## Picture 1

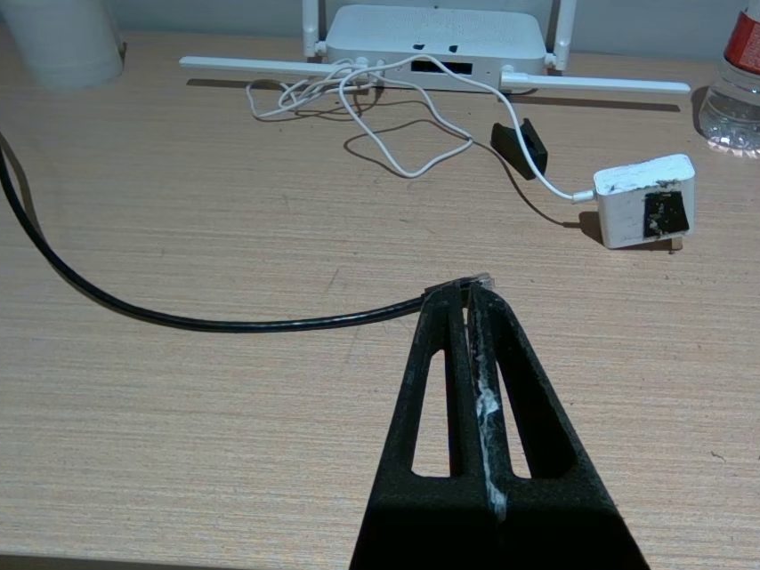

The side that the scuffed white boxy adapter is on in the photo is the right.
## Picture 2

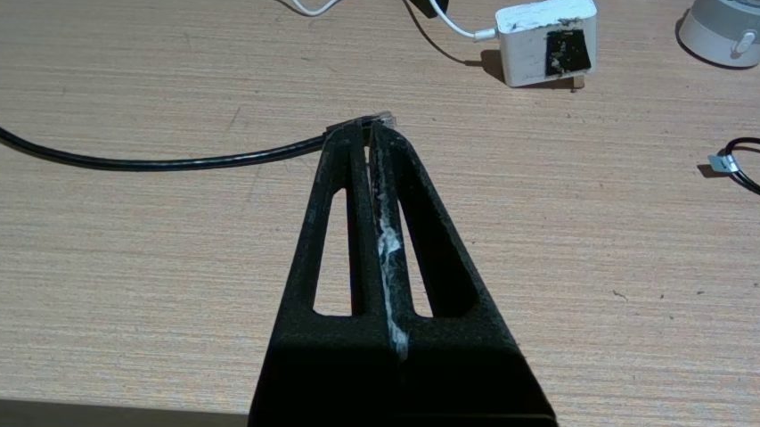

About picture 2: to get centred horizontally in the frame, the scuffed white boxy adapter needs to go left.
